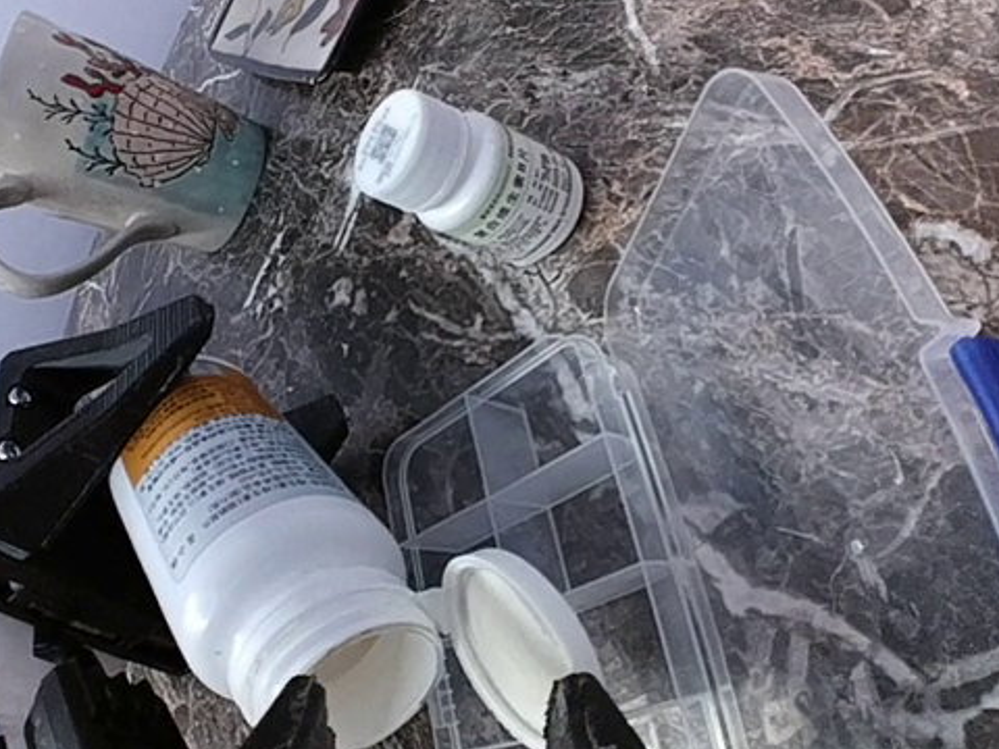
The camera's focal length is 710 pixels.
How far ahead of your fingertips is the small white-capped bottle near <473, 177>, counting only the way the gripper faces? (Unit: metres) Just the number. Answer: 0.089
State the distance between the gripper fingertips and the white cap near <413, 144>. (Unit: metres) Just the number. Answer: 0.105
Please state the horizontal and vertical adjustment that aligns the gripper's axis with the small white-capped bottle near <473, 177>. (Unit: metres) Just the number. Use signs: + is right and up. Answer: (0.007, 0.055)
